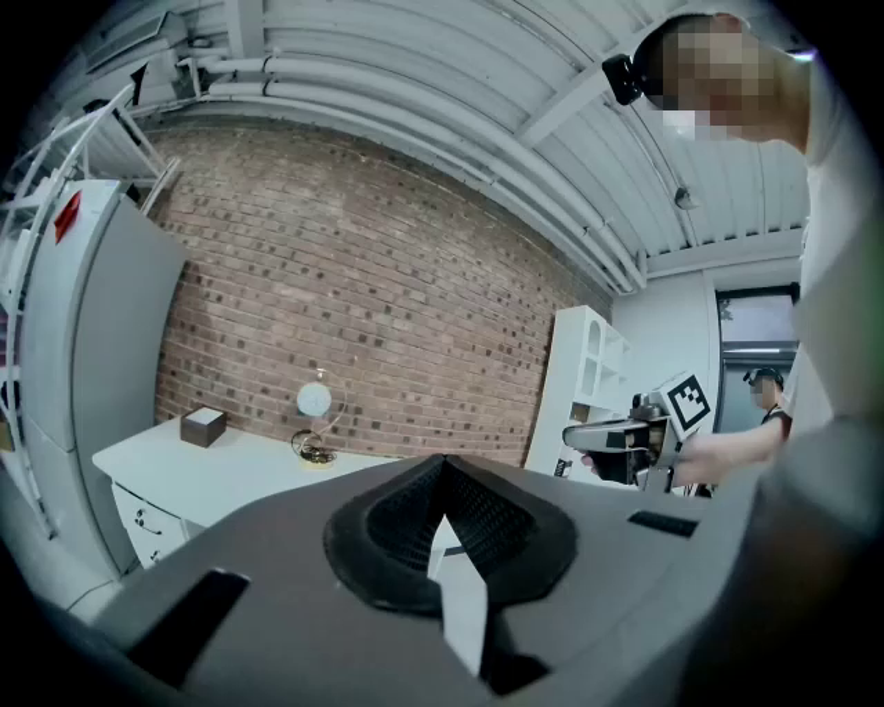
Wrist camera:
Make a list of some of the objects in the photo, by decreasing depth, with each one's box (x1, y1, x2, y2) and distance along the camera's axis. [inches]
- white shelf: [605, 330, 623, 358]; 60.7 in
- white shelf: [587, 320, 602, 360]; 53.5 in
- white metal rack: [525, 307, 631, 474]; 52.2 in
- white shelf: [579, 359, 598, 398]; 52.0 in

